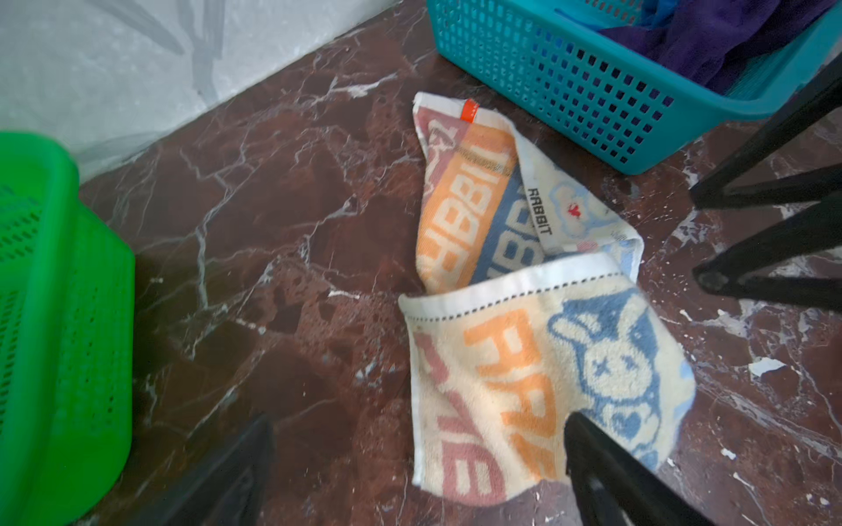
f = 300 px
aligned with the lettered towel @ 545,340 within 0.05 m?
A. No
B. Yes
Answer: A
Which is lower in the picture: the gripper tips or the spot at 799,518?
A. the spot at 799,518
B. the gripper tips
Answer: A
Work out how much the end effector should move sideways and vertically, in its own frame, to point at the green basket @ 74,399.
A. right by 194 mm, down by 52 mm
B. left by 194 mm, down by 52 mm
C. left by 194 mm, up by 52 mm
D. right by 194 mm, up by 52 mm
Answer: B
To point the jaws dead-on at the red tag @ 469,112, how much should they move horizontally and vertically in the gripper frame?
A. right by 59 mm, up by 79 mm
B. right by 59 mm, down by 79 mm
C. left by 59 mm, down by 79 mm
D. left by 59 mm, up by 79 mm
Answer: A
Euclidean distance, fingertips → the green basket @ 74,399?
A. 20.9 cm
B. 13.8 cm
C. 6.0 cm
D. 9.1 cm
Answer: A
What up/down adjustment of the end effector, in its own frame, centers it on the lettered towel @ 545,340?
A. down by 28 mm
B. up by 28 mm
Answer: A
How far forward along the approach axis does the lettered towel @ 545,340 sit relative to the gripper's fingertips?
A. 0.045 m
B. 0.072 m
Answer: B
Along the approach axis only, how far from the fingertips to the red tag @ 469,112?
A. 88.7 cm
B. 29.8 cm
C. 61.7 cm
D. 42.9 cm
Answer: B
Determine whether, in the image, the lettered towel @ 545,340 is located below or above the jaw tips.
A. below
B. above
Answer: B
